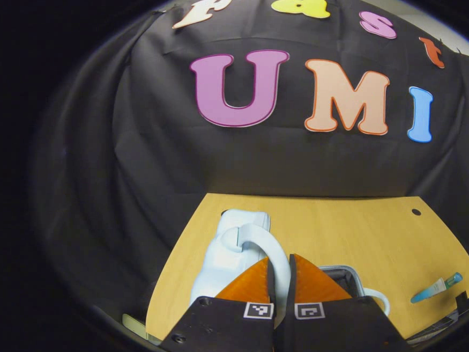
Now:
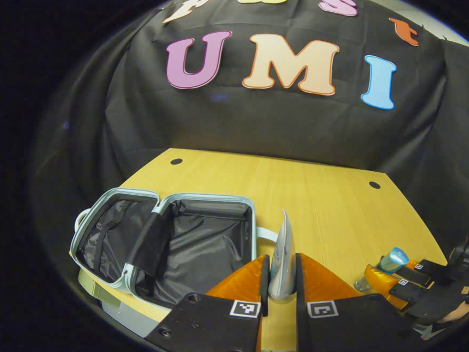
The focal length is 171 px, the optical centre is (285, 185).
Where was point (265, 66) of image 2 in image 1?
[327, 104]
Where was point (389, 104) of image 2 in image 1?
[428, 137]
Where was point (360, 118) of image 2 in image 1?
[406, 154]
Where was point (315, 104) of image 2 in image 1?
[370, 144]
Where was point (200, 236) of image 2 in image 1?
hidden
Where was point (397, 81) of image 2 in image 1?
[432, 111]
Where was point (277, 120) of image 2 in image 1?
[335, 162]
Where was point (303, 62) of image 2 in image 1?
[361, 99]
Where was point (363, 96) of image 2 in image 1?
[409, 132]
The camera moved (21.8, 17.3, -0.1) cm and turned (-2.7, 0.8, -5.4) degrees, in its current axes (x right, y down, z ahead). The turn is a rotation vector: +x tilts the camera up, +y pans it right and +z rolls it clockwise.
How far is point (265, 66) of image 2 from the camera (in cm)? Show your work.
In image 1: (327, 104)
Lens distortion: too large to triangulate
Depth by eye ≈ 47.2 cm
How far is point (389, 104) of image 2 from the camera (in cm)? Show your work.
In image 1: (428, 137)
Lens distortion: too large to triangulate
Depth by eye ≈ 56.2 cm
